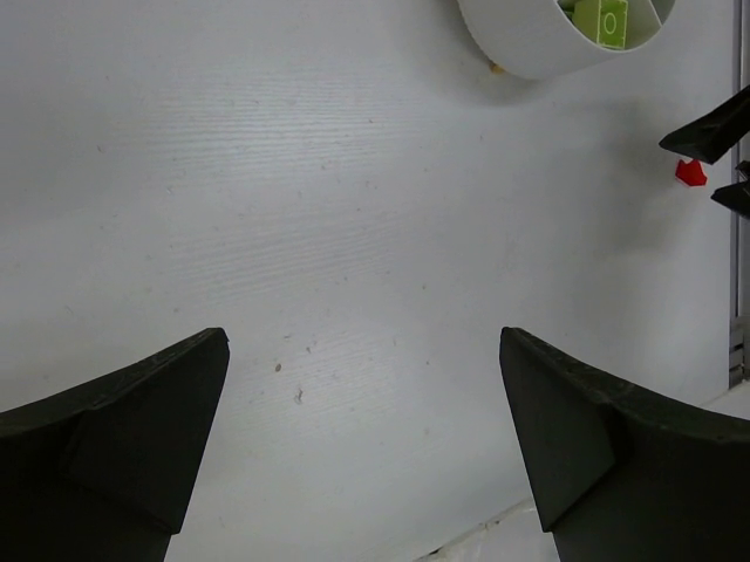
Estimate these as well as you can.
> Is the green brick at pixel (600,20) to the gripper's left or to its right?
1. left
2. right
2
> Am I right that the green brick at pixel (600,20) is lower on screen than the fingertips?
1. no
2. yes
1
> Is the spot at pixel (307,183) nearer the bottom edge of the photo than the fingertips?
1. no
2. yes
1
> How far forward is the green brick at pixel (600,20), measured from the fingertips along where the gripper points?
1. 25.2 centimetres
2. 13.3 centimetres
1
